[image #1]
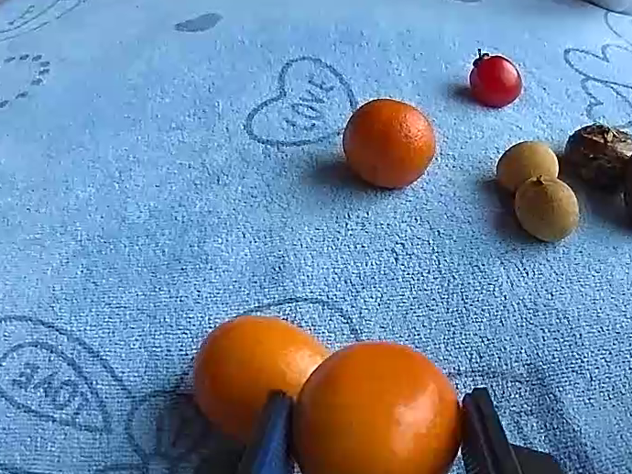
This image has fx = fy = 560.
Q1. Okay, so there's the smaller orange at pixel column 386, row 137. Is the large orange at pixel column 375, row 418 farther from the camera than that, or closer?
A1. closer

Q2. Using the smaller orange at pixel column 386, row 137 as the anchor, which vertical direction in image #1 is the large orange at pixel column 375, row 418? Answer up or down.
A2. down

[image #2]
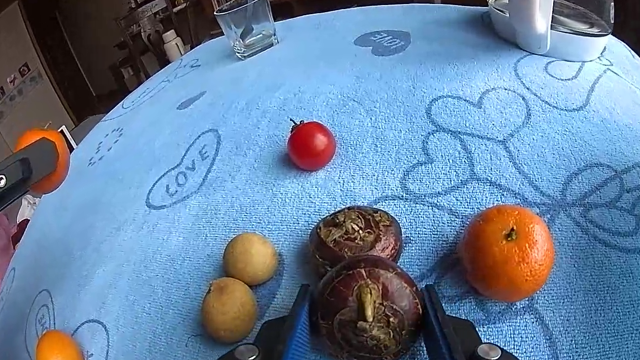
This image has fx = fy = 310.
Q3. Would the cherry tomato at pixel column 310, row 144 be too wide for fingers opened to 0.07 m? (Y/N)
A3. N

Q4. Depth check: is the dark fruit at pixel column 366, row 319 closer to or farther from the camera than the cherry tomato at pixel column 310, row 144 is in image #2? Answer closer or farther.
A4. closer

